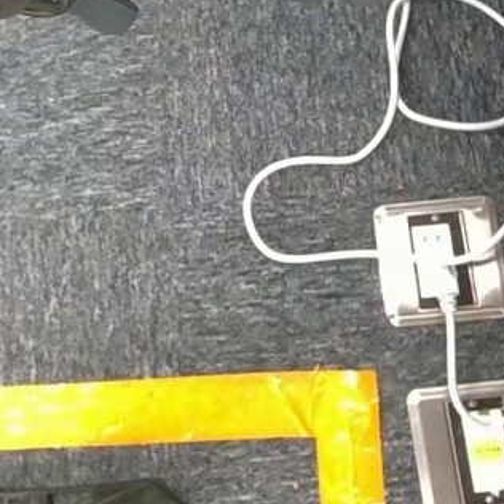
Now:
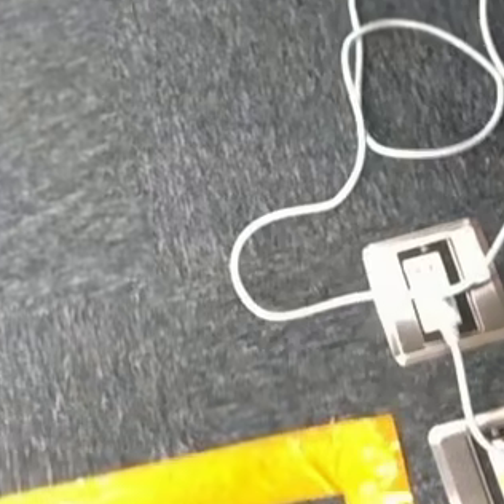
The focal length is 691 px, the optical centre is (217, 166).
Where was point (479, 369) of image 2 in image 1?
[468, 341]
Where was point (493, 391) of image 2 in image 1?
[478, 365]
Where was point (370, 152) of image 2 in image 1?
[399, 115]
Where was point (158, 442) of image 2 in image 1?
[143, 360]
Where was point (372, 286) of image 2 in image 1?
[378, 245]
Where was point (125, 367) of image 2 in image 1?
[122, 283]
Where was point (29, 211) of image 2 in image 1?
[52, 117]
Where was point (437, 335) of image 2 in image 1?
[434, 303]
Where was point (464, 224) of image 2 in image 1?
[479, 201]
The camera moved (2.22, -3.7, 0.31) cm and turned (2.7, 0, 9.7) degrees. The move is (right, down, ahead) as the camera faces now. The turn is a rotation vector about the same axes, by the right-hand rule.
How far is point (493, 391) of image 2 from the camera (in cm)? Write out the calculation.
In image 1: (478, 365)
Lens distortion: small
Corrected for the turn = (478, 365) rotated by (-2.7, 0, -9.7) degrees = (514, 353)
Disparity in y = 353 - 391 = -38 px
Pixels from centre = 353 - 166 = 187 px
Depth = (focal length * move down - pixels from centre * move ahead) / disparity = (691 * (-3.7) - 187 * 0.31) / (-38) = (-2556.7 - 57.97) / (-38) = -2614.67 / (-38) = 68.8 cm
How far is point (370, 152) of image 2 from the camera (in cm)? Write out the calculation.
In image 1: (399, 115)
Lens distortion: small
Corrected for the turn = (399, 115) rotated by (-2.7, 0, -9.7) degrees = (390, 118)
Disparity in y = 118 - 152 = -34 px
Pixels from centre = 118 - 166 = -48 px
Depth = (focal length * move down - pixels from centre * move ahead) / disparity = (691 * (-3.7) - (-48) * 0.31) / (-34) = (-2556.7 - (-14.88)) / (-34) = -2541.82 / (-34) = 74.8 cm
